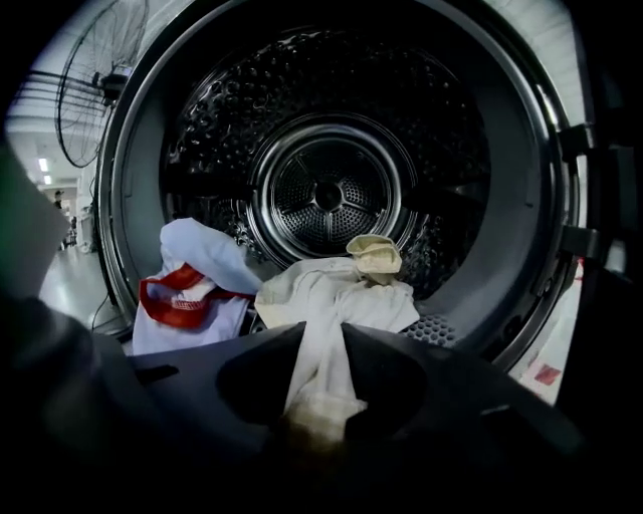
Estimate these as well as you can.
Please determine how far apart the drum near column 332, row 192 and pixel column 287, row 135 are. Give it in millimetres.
Somewhere around 245 mm.
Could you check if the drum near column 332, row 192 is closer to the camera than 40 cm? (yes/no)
no
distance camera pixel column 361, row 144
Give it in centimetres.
About 42.6 cm from the camera.
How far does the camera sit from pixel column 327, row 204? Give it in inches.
Around 19.6 in.
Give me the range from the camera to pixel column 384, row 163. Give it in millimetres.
It's roughly 432 mm from the lens.
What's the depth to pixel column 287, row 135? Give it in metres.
0.423 m or so.
